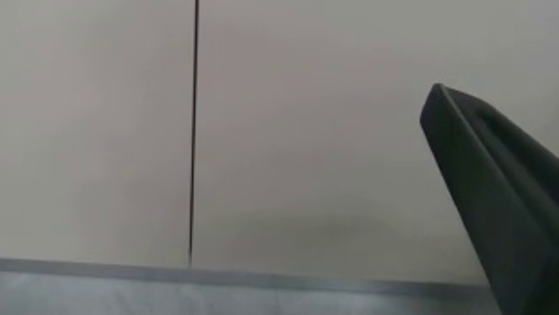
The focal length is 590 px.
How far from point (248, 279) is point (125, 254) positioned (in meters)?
0.214

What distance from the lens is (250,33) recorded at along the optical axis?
19.11 inches

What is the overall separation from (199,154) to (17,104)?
18.6 cm

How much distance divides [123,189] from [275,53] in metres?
0.234

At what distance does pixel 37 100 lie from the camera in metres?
0.513

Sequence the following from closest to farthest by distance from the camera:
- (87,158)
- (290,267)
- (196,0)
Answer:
(196,0) → (87,158) → (290,267)

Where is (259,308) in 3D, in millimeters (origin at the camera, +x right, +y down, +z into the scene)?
(-30, 213, 846)

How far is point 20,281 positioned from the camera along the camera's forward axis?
804 mm

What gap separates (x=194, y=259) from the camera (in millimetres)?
736

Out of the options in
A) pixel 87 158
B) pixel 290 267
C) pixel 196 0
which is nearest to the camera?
pixel 196 0

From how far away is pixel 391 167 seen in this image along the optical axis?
0.627 meters

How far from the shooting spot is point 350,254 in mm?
747

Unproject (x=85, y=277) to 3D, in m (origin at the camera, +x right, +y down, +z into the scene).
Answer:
(-0.279, 0.175, 0.823)

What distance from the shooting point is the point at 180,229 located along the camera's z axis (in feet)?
2.237

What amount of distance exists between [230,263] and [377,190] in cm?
21.1

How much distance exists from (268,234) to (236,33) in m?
0.292

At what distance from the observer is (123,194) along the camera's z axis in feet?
2.048

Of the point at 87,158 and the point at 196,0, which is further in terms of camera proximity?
the point at 87,158

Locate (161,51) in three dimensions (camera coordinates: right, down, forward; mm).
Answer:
(-100, -91, 488)

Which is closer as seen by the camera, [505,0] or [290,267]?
[505,0]

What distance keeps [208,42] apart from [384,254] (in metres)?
0.385

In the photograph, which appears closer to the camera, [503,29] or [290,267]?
[503,29]

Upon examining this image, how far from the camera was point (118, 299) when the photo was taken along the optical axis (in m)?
0.816
